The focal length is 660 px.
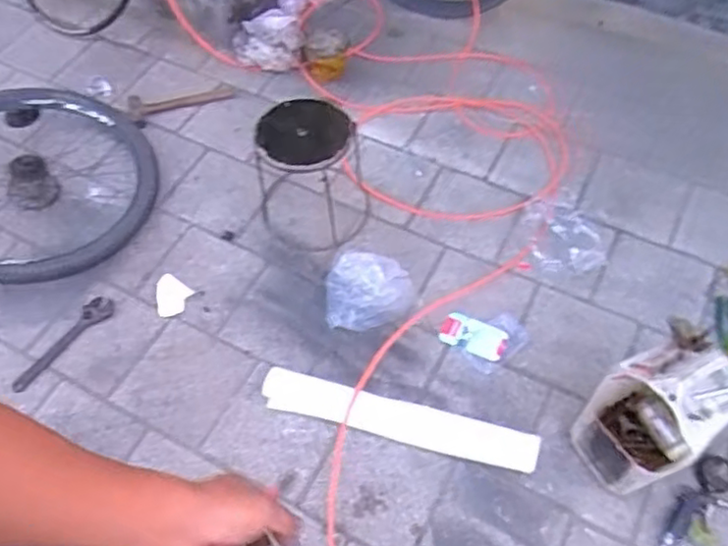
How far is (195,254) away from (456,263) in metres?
0.663

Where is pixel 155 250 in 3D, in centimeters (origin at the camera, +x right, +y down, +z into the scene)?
(-53.4, -5.7, 169.7)

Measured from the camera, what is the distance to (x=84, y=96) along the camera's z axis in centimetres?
193.8

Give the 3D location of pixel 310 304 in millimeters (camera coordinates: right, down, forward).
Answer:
(-128, 77, 1598)

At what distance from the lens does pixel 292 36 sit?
2079 mm

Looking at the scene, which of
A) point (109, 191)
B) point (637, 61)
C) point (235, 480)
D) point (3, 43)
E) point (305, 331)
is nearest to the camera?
point (235, 480)

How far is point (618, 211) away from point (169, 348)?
3.888ft

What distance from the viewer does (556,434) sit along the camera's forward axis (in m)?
1.428

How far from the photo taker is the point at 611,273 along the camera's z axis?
5.323ft

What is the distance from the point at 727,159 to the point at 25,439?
6.104 ft

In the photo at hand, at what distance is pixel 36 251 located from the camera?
173.9cm

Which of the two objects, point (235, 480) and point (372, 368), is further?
point (372, 368)

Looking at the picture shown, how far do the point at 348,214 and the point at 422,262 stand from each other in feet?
0.795

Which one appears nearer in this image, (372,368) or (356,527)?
(356,527)

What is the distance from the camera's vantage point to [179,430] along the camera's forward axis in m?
1.453

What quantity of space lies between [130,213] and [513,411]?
3.575 feet

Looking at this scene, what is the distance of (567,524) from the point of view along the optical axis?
132.1 centimetres

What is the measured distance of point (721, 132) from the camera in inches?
72.37

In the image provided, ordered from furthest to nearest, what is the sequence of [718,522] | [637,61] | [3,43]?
[3,43] → [637,61] → [718,522]

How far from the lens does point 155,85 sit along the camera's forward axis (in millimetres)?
2059

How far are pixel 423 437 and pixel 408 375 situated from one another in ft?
0.494

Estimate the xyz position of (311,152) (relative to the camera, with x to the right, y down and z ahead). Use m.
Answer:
(-0.122, -0.281, 1.548)

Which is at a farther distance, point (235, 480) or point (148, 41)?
point (148, 41)
